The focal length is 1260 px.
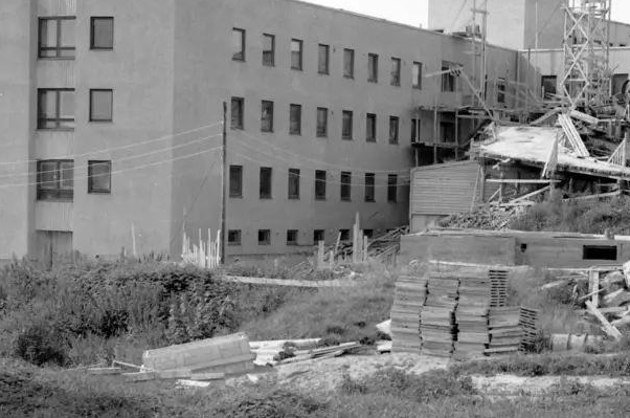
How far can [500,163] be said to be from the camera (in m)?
50.3

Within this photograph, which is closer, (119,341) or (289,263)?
(119,341)

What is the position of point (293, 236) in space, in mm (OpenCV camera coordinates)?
(-882, 1131, 52484)

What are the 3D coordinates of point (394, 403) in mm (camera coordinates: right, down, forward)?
(1194, 2936, 18941)

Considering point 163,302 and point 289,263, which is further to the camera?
point 289,263

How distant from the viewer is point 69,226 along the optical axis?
4832 cm

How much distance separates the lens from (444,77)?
6035cm

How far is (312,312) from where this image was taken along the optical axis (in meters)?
30.4

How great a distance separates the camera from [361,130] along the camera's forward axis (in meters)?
56.0

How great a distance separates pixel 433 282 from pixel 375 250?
25.5 meters

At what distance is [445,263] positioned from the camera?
32460 millimetres

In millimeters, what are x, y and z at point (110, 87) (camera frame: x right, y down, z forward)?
(-7686, -4580, 47893)

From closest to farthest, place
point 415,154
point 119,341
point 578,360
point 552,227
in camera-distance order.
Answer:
point 578,360 → point 119,341 → point 552,227 → point 415,154

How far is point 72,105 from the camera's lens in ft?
160

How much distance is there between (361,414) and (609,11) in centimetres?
4432

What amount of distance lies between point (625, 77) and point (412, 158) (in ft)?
42.0

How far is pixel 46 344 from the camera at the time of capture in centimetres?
3130

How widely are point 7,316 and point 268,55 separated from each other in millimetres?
21010

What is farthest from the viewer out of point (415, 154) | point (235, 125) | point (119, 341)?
point (415, 154)

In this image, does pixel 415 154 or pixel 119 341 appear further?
pixel 415 154

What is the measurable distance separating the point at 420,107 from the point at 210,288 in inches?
1048

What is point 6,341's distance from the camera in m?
30.6

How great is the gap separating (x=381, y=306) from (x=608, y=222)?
536 inches
